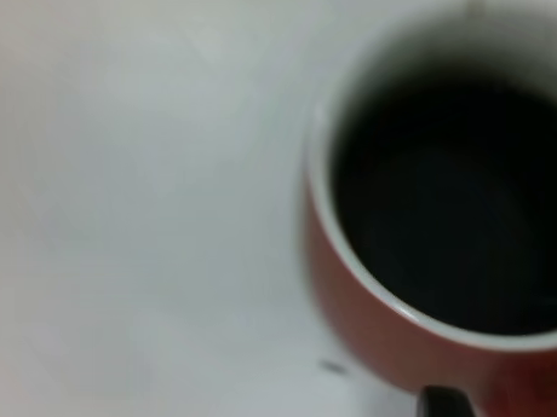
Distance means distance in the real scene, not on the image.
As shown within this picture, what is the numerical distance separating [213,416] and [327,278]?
0.063 m

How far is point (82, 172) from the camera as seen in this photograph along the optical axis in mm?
284

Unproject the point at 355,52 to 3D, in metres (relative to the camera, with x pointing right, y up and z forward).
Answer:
(0.030, 0.061, 0.289)

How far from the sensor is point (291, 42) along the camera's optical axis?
29.7cm

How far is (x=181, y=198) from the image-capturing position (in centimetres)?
27.8

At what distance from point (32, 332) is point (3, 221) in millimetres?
44

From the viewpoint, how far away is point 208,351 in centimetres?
26.3

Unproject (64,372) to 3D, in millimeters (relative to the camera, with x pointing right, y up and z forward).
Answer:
(-76, -59, 265)

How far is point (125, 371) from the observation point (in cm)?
26.3

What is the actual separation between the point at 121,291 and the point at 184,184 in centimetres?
4.6

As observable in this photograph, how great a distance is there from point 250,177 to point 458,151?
7.9cm

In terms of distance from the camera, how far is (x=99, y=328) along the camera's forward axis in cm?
26.8

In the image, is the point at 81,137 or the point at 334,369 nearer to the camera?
the point at 334,369

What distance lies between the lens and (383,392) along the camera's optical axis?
254 millimetres

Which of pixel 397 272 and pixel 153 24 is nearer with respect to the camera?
pixel 397 272

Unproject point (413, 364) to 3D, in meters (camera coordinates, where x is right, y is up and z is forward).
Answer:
(0.045, -0.052, 0.243)

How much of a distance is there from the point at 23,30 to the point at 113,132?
0.060 metres

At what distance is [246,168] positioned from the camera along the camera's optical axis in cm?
27.9

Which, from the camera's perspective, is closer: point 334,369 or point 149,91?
point 334,369

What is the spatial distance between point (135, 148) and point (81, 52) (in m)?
0.048

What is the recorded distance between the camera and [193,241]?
0.273 meters
